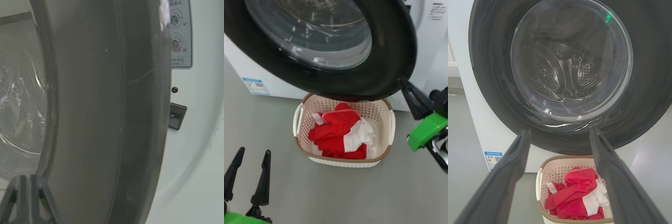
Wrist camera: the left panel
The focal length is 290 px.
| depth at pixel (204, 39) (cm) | 24 |
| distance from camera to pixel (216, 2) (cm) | 22 |
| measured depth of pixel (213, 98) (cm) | 25 |
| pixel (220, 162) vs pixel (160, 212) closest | pixel (220, 162) |
